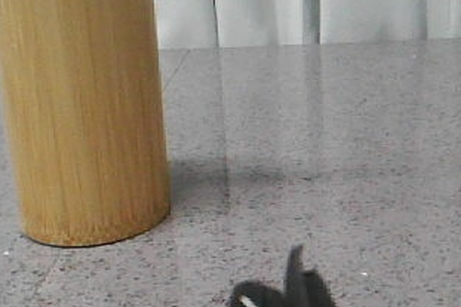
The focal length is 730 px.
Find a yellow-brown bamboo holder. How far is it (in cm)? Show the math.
Location: (71, 25)
Endpoints: (3, 112), (161, 98)
Span in pixels = √((161 - 3)² + (112 - 98)²) = 159 px
Actual span ≈ 7.7 cm
Depth = focal length × actual span / span in pixels = 730 × 7.7 / 159 = 35.4 cm
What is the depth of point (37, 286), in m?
0.336
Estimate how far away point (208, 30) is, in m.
0.777
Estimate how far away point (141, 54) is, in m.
0.357
